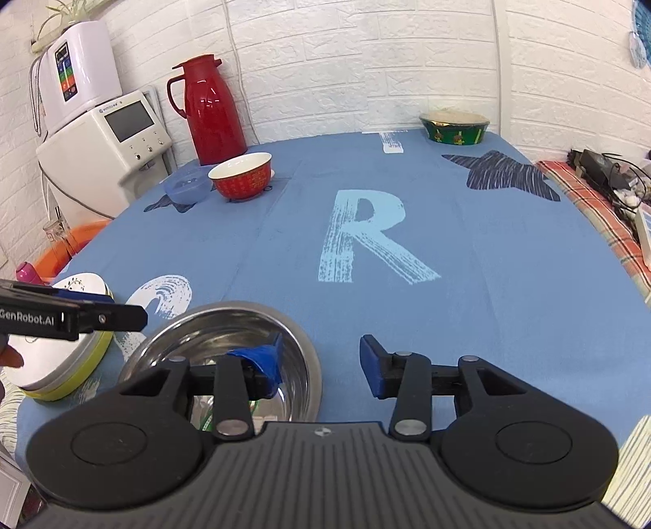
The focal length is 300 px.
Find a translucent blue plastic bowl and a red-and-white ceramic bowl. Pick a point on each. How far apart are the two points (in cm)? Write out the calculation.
Translucent blue plastic bowl: at (186, 189), depth ~ 47.2 cm
Red-and-white ceramic bowl: at (242, 176), depth ~ 42.3 cm
Difference in the image plane ~ 11.6 cm
Depth difference = 47.2 - 42.3 = 4.9 cm
Distance = sqrt(difference in the image plane**2 + depth difference**2) = sqrt(11.6**2 + 4.9**2) = 12.6 cm
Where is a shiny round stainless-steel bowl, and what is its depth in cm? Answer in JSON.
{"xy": [227, 331], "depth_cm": 18.7}
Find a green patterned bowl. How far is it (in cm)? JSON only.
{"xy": [455, 126], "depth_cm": 52.7}
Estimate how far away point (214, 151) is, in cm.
69.5
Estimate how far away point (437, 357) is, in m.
0.199
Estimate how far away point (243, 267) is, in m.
0.322
